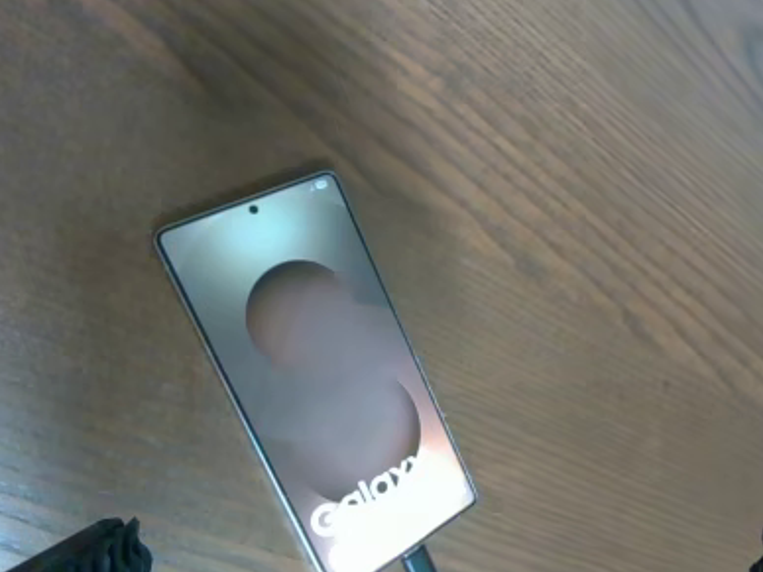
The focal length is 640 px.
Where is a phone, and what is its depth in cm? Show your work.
Location: (266, 260)
Endpoints: (241, 201), (410, 547)
Size in pixels = √((410 − 241)² + (547 − 201)²) = 385 px
Actual size ≈ 16.1 cm
Depth = focal length × actual size ÷ size in pixels = 640 × 16.1 ÷ 385 = 26.8 cm
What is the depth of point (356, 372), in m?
0.27
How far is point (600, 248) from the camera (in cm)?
36.3
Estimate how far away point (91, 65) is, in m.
0.23
